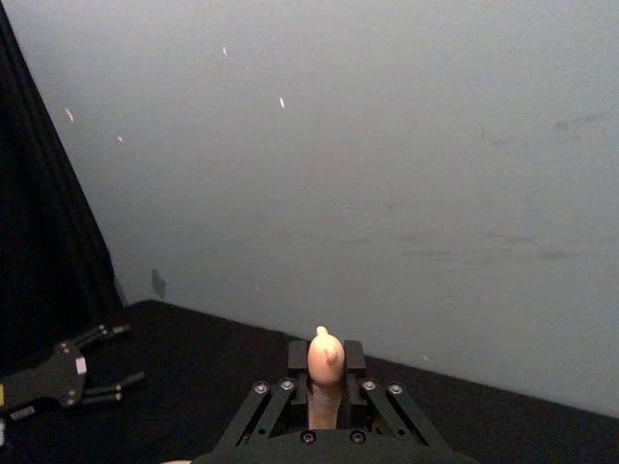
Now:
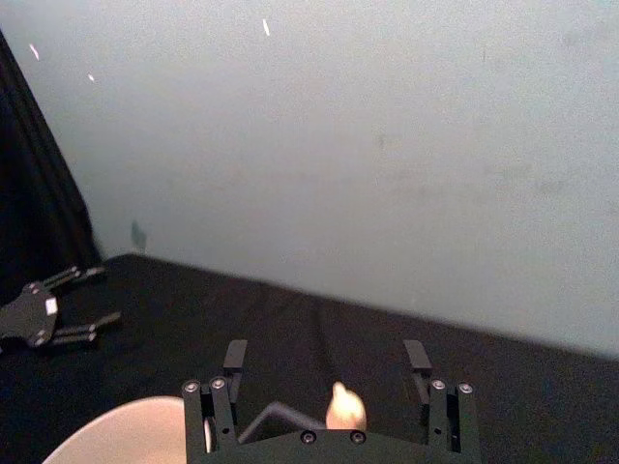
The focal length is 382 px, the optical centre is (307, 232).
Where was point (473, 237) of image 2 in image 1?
[481, 297]
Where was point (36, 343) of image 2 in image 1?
[67, 403]
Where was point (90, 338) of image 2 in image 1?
[117, 398]
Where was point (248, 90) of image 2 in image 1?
[265, 156]
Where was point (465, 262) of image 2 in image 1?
[475, 320]
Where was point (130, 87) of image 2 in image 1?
[155, 149]
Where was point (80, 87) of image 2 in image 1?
[110, 147]
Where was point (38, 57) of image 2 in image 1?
[72, 120]
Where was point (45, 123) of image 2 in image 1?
[75, 177]
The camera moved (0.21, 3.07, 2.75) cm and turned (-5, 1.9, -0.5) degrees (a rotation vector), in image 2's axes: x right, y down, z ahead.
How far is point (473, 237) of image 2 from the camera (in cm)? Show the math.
In image 1: (481, 297)
Lens distortion: small
Corrected for the turn = (481, 297) rotated by (5, -1.9, 0.5) degrees = (464, 264)
Shift in y = 264 - 237 = 27 px
Pixels from centre = 264 - 232 = 32 px
Depth = (focal length × move down - pixels from centre × move ahead) / shift = (382 × 3.07 - 32 × 2.75) / 27 = (1172.74 - 88) / 27 = 1084.74 / 27 = 40.2 cm
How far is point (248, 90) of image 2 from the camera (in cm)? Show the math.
In image 1: (265, 156)
Lens distortion: small
Corrected for the turn = (265, 156) rotated by (5, -1.9, 0.5) degrees = (252, 120)
Shift in y = 120 - 90 = 30 px
Pixels from centre = 120 - 232 = -112 px
Depth = (focal length × move down - pixels from centre × move ahead) / shift = (382 × 3.07 - (-112) × 2.75) / 30 = (1172.74 - (-308)) / 30 = 1480.74 / 30 = 49.4 cm
